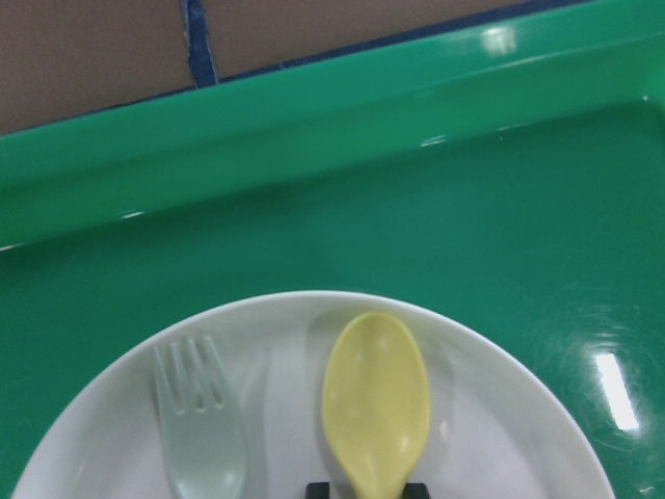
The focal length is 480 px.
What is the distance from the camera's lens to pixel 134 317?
158 millimetres

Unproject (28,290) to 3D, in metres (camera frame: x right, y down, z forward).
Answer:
(-0.099, 0.013, 0.156)

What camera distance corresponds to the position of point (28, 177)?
0.130 m

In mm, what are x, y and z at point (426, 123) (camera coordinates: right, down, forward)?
(30, -41, 153)

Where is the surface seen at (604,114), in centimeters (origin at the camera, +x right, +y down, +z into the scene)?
(9.4, -4.7, 16.6)

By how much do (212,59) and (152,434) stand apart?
12.3 cm

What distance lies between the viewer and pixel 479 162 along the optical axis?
0.539 ft

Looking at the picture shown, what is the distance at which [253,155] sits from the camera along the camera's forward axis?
14.6cm

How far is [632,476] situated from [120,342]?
0.176 m

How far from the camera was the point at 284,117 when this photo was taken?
13.2 centimetres

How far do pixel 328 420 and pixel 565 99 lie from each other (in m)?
0.129

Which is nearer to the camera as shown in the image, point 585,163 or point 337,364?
point 337,364

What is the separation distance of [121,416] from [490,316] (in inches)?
4.77

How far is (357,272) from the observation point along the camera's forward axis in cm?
16.2

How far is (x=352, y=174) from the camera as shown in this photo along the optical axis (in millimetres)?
162

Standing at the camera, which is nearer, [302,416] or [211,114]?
[211,114]

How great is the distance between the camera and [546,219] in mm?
165

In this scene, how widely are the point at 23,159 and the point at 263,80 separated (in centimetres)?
6.8

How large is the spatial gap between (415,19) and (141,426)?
16.1 cm

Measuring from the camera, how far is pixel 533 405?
14.3 cm
